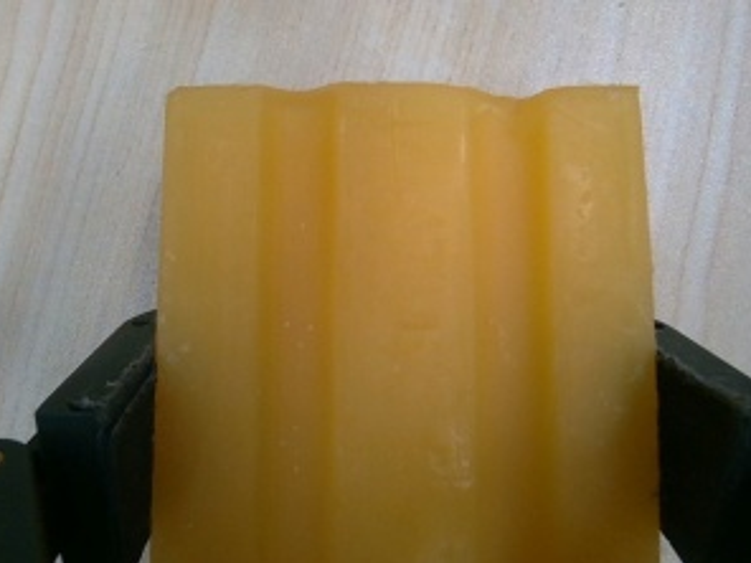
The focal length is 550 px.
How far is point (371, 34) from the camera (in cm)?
11.4
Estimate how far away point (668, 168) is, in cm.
11.1
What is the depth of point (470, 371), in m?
0.07
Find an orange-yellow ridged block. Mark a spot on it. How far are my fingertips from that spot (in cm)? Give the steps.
Where the fingertips would meet: at (387, 341), depth ≈ 11.4 cm
Orange-yellow ridged block: at (409, 409), depth ≈ 7.1 cm
Forward = object depth - fingertip depth = 7.1 - 11.4 = -4.3 cm
Right of the fingertips ≈ -0.1 cm
Down from the fingertips ≈ 0.6 cm
Distance = sqrt(forward^2 + right^2 + down^2) = sqrt((-4.3)^2 + (-0.1)^2 + 0.6^2) = 4.3 cm
